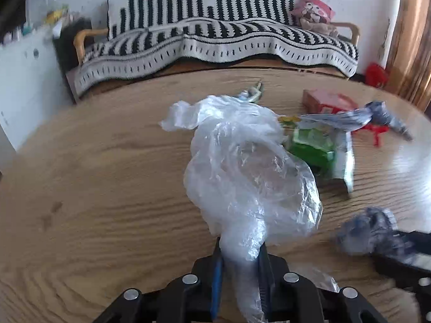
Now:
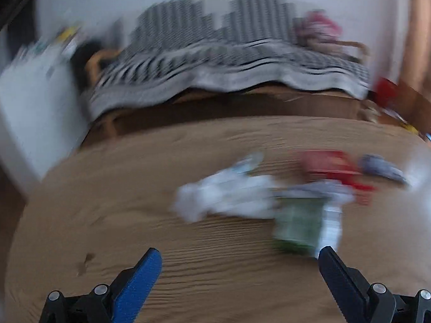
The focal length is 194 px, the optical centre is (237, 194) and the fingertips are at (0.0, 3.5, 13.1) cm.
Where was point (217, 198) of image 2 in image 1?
[217, 116]
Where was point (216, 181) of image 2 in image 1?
[214, 103]
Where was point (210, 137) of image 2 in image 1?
[203, 82]
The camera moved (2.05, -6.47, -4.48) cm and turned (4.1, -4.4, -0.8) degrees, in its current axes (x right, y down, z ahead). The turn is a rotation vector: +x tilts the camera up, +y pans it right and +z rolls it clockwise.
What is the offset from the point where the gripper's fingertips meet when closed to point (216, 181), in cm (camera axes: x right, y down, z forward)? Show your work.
Match in image 1: (214, 103)
Lens distortion: too large to triangulate
Depth ≈ 23.9 cm
Right of the camera = (x - centre x) * depth / focal length = (216 - 237) * 23.9 / 194 = -2.6 cm
Down from the camera = (y - centre y) * depth / focal length = (181 - 194) * 23.9 / 194 = -1.6 cm
From the fingertips = (right, down, depth) - fingertips = (-2.6, -1.6, 23.9) - (0.0, 3.5, 13.1) = (-2.6, -5.1, 10.8) cm
Between the fingers? no
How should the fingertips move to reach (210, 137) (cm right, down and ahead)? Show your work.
Match in image 1: (203, 82)
Lens distortion: too large to triangulate
Depth ≈ 34.8 cm
Right of the camera ≈ -5.1 cm
Down from the camera ≈ -10.6 cm
From the fingertips = (right, down, depth) - fingertips = (-5.1, -10.6, 34.8) - (0.0, 3.5, 13.1) = (-5.1, -14.1, 21.7) cm
Between the fingers? no
